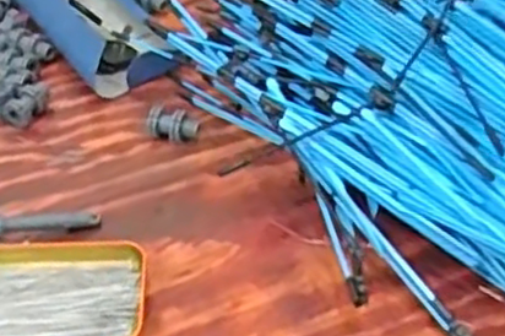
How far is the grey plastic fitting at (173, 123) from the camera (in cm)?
60.8
